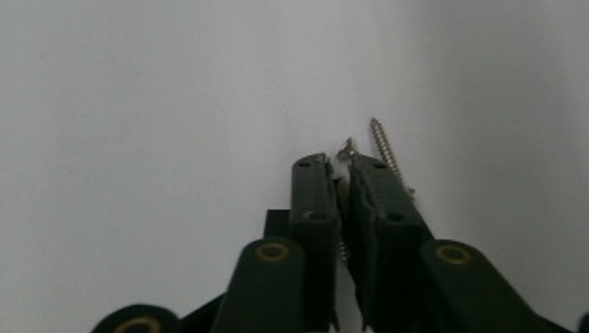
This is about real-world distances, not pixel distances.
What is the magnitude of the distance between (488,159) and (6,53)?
14.6 cm

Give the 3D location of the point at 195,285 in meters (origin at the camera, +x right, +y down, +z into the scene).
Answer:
(-0.026, 0.032, 0.109)

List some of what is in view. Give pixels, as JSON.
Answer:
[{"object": "small screw", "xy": [346, 156]}]

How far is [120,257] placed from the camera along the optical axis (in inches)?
4.35

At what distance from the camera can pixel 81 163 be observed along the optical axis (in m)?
0.116

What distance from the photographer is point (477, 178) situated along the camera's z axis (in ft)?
0.365

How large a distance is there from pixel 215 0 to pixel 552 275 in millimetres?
123

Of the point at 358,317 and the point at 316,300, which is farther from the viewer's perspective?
the point at 358,317

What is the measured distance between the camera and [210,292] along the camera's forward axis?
0.355ft

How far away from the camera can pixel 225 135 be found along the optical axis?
0.116 m

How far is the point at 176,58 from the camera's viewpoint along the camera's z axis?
12.1 centimetres

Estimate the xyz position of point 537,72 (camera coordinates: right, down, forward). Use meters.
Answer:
(0.071, -0.027, 0.116)

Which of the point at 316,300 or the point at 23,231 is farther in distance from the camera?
the point at 23,231

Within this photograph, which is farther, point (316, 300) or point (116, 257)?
point (116, 257)

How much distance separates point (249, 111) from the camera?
0.384ft

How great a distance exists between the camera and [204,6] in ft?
0.405

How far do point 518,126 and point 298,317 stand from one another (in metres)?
0.091

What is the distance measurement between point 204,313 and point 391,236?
3.4 cm
